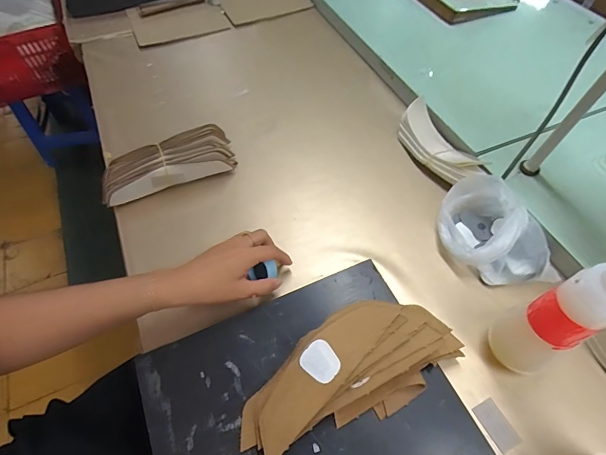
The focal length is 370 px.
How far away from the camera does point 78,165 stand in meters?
1.540

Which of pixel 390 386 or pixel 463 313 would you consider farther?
pixel 463 313

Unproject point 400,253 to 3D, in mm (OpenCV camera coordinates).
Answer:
(137, 36, 514)

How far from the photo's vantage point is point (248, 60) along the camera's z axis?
2.533ft

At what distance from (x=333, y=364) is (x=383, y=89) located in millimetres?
554

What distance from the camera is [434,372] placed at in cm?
40.6

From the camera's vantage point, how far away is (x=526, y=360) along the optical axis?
1.325 ft

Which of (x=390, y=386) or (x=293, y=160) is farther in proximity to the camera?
(x=293, y=160)

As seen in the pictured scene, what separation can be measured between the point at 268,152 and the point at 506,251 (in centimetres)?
38.4

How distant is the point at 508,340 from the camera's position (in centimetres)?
41.2

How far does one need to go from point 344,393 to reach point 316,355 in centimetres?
4.5

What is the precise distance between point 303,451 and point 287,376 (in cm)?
7.0

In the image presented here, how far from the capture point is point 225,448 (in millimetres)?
358

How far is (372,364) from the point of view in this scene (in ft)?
1.193

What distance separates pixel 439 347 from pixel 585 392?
190 mm

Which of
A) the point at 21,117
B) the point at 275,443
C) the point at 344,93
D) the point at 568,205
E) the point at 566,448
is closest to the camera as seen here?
the point at 275,443

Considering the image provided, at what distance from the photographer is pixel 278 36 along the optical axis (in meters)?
0.814

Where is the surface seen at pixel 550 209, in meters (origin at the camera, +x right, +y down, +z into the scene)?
(0.358, -0.026, 0.528)

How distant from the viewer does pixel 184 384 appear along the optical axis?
39.1 cm

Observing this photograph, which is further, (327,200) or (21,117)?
(21,117)

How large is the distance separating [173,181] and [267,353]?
299 millimetres

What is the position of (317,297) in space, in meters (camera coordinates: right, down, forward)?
(0.017, 0.085, 0.446)

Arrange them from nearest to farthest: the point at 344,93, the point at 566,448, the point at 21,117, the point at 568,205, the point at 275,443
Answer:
the point at 275,443 → the point at 566,448 → the point at 568,205 → the point at 344,93 → the point at 21,117
